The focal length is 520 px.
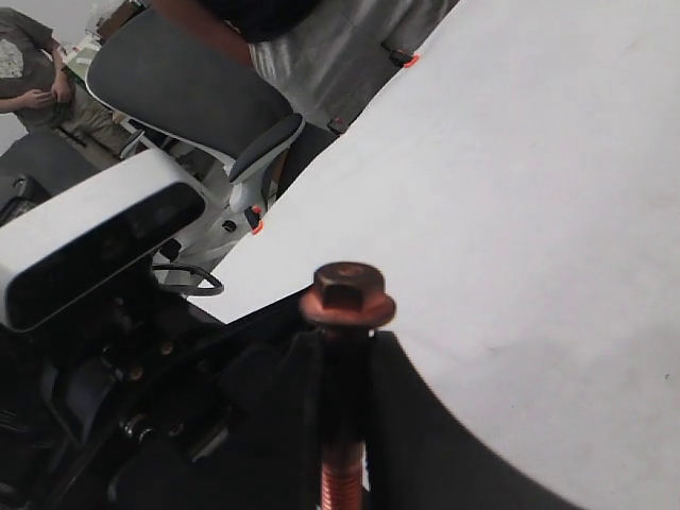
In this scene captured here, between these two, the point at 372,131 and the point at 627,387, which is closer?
the point at 627,387

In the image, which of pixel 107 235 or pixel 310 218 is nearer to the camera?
pixel 107 235

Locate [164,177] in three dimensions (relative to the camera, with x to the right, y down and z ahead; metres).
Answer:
(-0.051, -0.015, 0.148)

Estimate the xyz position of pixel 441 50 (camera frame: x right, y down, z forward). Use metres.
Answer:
(0.114, -0.217, 0.626)

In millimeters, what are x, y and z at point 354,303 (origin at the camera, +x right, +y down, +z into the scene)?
(2, 15, 107)

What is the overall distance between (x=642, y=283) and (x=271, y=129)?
3.256 ft

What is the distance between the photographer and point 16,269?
137 mm

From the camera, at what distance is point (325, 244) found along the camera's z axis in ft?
1.688

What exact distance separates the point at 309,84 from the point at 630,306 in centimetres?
77.0

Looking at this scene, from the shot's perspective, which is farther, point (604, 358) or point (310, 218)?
point (310, 218)

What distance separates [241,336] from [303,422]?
0.079 meters

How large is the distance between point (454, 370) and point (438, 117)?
0.292 m

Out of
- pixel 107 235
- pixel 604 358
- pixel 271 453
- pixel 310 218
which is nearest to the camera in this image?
pixel 271 453

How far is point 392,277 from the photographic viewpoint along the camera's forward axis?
418 mm

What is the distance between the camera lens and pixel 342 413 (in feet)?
0.362

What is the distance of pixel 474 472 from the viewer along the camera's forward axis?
0.072 metres

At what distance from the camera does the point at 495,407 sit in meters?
0.291

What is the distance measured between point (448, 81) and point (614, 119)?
8.85 inches

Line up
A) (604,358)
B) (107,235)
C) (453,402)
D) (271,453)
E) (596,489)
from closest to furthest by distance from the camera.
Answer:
(271,453)
(107,235)
(596,489)
(604,358)
(453,402)

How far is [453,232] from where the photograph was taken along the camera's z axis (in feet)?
1.331

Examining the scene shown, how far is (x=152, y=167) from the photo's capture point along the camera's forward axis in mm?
150

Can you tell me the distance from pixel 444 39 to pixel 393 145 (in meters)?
0.179

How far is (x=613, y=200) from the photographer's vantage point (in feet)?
1.075
